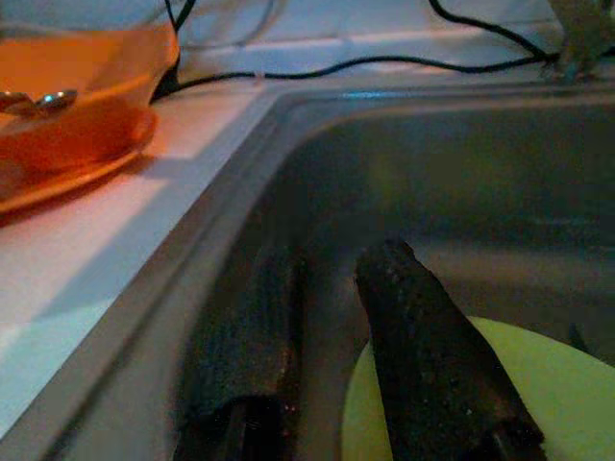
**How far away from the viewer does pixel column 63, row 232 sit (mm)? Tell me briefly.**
It's 212 mm away.

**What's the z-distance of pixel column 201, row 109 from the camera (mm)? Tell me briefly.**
Close to 364 mm.

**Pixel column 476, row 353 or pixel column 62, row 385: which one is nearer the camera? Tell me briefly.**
Pixel column 476, row 353 is nearer the lens.

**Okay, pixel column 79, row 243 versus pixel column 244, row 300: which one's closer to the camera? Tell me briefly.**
Pixel column 244, row 300, by the look of it.

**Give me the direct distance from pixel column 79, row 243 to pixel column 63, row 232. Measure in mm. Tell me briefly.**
Around 18 mm, point to point.

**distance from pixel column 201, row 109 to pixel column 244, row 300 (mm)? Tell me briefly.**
Somewhere around 330 mm.

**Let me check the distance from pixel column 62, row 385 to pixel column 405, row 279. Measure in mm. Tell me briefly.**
They're about 123 mm apart.

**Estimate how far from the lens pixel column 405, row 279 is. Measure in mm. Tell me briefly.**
Close to 77 mm.

